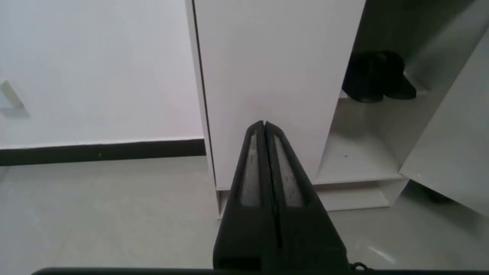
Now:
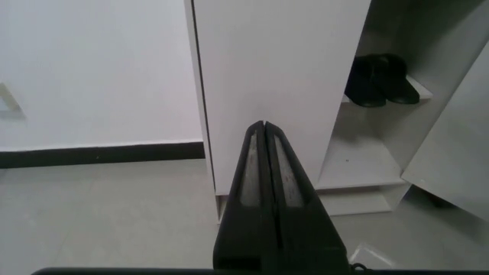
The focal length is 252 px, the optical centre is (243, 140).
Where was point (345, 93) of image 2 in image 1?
[343, 89]
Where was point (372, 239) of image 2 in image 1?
[371, 234]
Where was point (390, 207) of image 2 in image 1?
[388, 202]
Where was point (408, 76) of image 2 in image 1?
[405, 72]
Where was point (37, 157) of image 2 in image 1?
[40, 155]
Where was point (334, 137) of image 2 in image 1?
[332, 133]
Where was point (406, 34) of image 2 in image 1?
[404, 31]
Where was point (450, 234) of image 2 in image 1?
[448, 229]
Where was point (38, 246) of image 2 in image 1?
[42, 241]
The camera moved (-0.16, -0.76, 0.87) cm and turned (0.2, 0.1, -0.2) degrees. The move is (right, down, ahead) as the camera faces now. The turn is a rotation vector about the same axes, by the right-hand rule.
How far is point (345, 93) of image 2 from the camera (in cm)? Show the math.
In image 1: (343, 89)
Lens distortion: small
With the camera's turn undone = (343, 89) rotated by (-0.2, -0.1, 0.2) degrees = (343, 90)
Disparity in y = 90 − 93 = -3 px, too small to triangulate
Depth ≈ 53.1 cm
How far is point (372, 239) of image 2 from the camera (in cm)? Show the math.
In image 1: (371, 234)
Lens distortion: small
With the camera's turn undone = (371, 234) rotated by (-0.2, -0.1, 0.2) degrees = (370, 235)
Disparity in y = 235 − 239 = -4 px, too small to triangulate
Depth ≈ 67.4 cm
